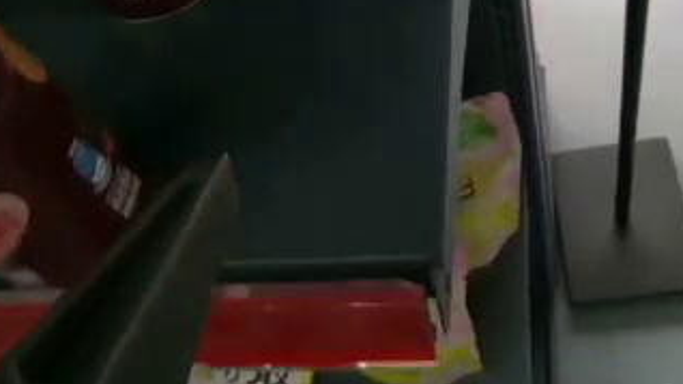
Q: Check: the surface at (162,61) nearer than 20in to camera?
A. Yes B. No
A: A
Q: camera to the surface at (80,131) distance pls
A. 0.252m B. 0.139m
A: A
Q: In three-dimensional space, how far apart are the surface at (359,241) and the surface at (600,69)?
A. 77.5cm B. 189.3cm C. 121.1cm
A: C
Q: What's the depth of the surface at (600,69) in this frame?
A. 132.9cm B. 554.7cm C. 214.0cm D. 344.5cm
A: A
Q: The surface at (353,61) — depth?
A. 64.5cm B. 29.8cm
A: B
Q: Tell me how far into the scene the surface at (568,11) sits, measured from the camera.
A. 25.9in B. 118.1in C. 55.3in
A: C
